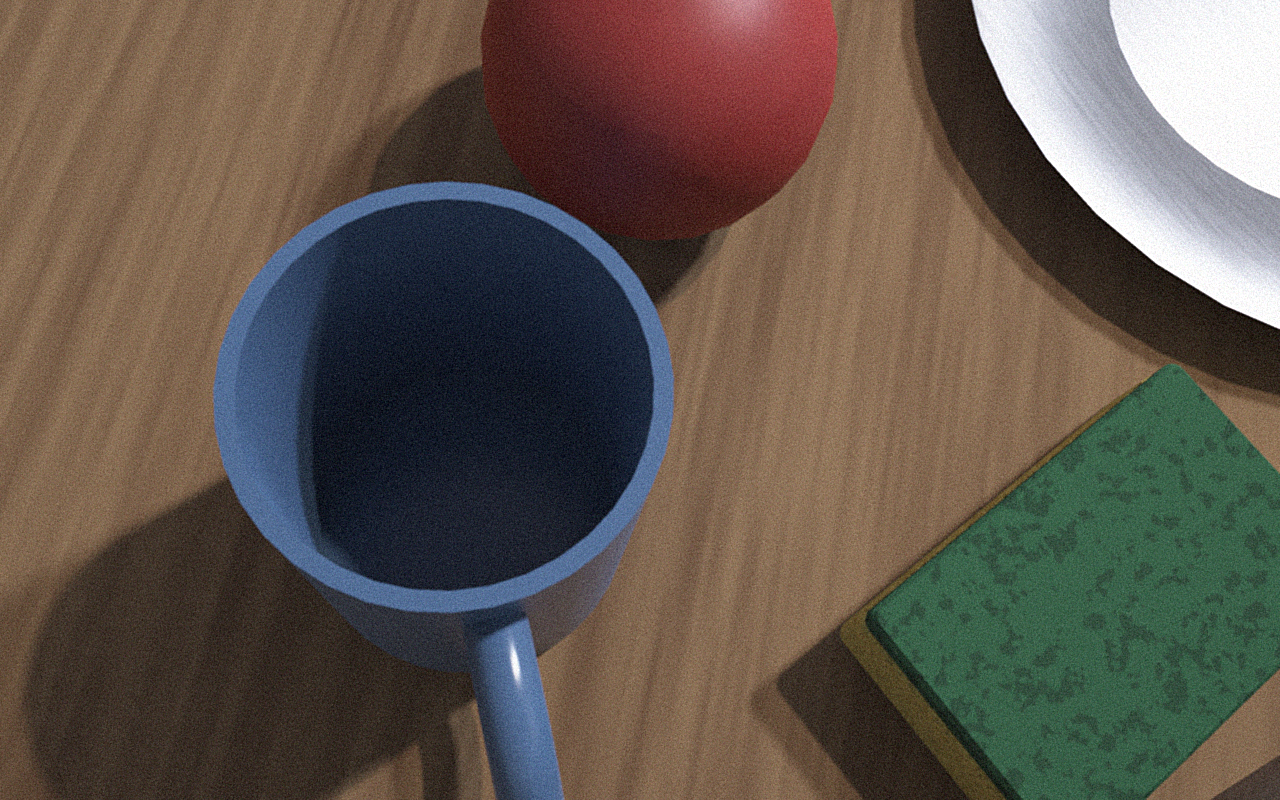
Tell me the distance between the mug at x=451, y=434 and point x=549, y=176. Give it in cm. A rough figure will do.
6cm
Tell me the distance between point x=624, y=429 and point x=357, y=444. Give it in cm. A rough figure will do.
7cm
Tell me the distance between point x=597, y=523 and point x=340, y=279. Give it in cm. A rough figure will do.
8cm
